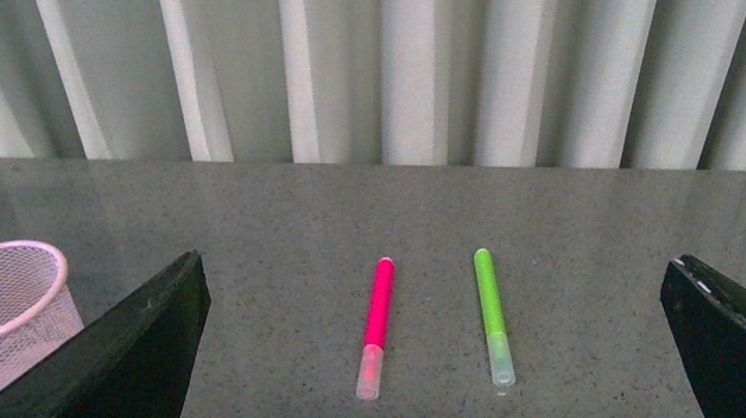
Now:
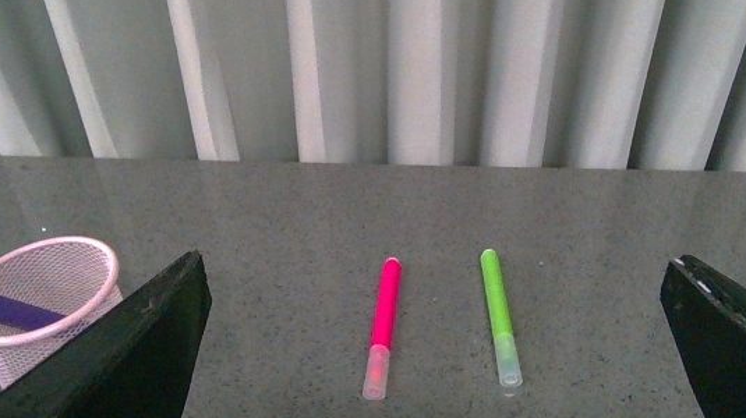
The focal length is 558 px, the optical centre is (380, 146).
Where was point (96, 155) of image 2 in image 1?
[90, 156]
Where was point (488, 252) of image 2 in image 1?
[482, 252]
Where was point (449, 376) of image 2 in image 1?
[442, 376]
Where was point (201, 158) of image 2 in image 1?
[195, 158]
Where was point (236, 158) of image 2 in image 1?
[230, 159]
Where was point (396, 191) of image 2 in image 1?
[390, 191]
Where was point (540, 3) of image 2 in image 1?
[532, 3]
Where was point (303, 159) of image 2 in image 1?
[297, 159]
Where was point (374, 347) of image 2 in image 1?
[367, 347]
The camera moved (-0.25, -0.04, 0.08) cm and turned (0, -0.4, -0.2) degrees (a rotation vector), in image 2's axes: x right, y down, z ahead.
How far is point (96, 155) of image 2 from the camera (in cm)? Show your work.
Same point in image 1: (90, 156)
Lens distortion: small
Without the rotation = (90, 156) rotated by (0, 0.4, 0.2) degrees = (95, 155)
Parallax in x = 95 − 96 = -1 px, too small to triangulate
Depth by eye ≈ 67.9 cm
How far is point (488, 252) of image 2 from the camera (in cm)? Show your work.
Same point in image 1: (482, 252)
Lens distortion: small
Without the rotation = (482, 252) rotated by (0, 0.4, 0.2) degrees = (486, 253)
Parallax in x = 486 − 488 = -2 px, too small to triangulate
Depth by eye ≈ 49.2 cm
